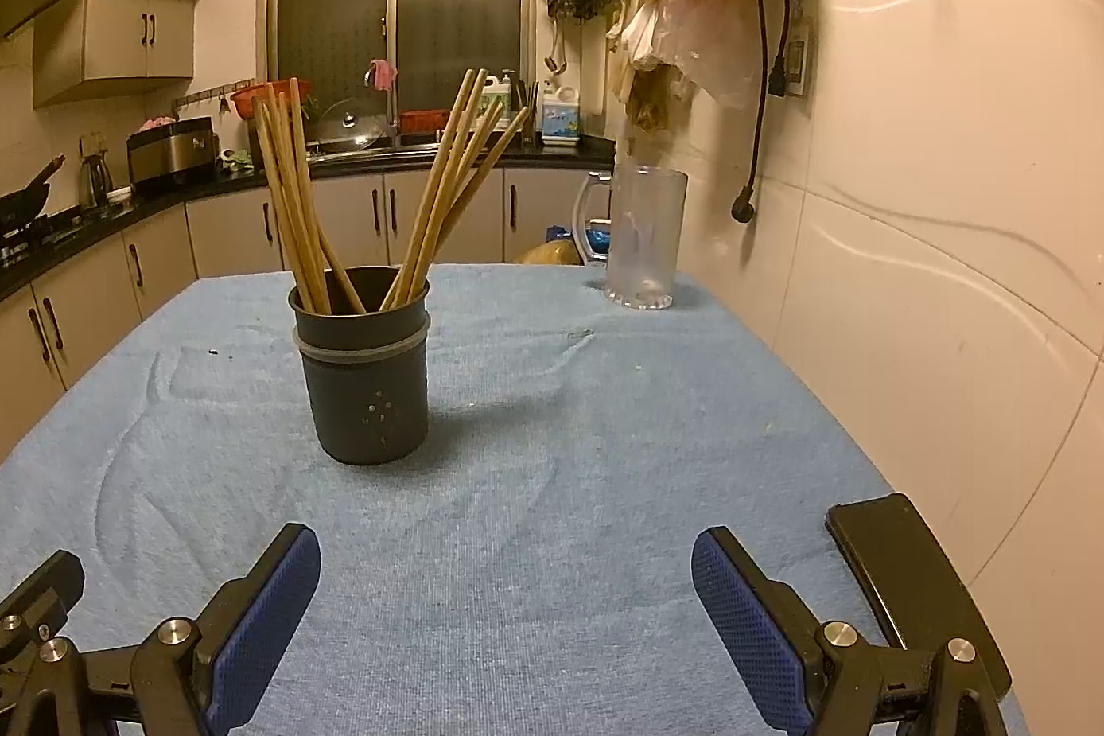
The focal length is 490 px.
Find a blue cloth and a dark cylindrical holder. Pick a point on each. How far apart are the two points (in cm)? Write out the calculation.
Blue cloth: at (507, 684), depth ≈ 18.4 cm
Dark cylindrical holder: at (362, 361), depth ≈ 26.3 cm
Difference across the image ≈ 16.3 cm
Depth difference = 26.3 − 18.4 = 7.9 cm
Straight-line distance = √(difference across the image² + depth difference²) = √(16.3² + 7.9²) = 18.1 cm
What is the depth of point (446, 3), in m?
1.448
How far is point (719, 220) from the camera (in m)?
0.806
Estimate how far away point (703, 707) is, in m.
0.169
